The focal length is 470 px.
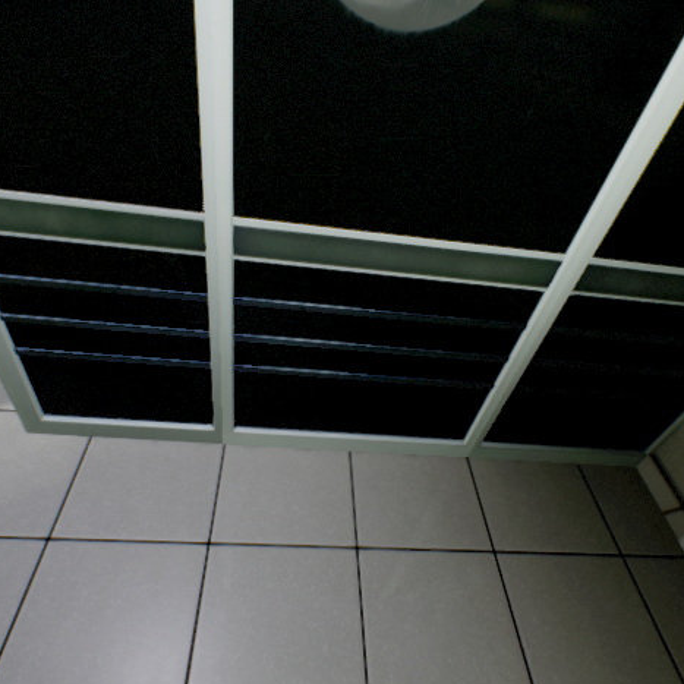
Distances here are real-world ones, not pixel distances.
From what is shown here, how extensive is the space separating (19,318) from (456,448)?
162 centimetres

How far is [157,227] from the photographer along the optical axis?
1.23m

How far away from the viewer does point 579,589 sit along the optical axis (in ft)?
5.32

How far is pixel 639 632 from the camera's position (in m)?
1.55

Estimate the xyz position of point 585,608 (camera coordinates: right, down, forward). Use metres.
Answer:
(0.82, 0.90, 1.58)

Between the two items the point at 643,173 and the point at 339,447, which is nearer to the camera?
the point at 643,173

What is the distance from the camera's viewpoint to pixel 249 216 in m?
1.23

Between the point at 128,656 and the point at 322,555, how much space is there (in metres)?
0.62

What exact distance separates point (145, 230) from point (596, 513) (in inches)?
75.7

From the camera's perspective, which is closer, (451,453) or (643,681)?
(643,681)

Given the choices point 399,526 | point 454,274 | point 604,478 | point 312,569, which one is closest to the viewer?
point 454,274

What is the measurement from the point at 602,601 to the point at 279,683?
1118 millimetres

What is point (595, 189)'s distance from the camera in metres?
1.23

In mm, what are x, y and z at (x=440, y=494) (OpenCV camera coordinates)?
(381, 595, 1819)

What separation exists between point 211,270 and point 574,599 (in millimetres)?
1607

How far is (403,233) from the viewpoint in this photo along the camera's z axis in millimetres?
1286

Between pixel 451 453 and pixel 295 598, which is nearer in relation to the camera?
pixel 295 598

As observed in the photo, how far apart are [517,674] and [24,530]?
1598mm

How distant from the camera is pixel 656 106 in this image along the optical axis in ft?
3.53

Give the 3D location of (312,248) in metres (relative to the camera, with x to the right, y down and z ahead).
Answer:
(-0.08, -0.26, 1.29)

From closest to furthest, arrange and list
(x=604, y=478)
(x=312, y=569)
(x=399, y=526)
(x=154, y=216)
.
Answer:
(x=154, y=216)
(x=312, y=569)
(x=399, y=526)
(x=604, y=478)

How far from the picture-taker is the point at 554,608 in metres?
1.56

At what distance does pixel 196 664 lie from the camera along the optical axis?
128 centimetres
